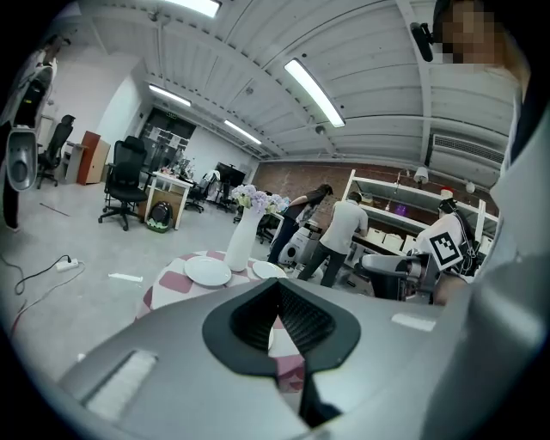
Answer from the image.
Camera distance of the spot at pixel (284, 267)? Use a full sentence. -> The scene depth at the spot at pixel (284, 267) is 2.11 metres.
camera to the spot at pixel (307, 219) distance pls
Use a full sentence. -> The distance from the camera to the spot at pixel (307, 219) is 1.85 metres.
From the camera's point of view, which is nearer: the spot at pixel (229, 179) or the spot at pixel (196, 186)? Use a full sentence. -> Out of the spot at pixel (229, 179) and the spot at pixel (196, 186), closest to the camera is the spot at pixel (196, 186).
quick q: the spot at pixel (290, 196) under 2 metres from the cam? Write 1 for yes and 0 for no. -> 0
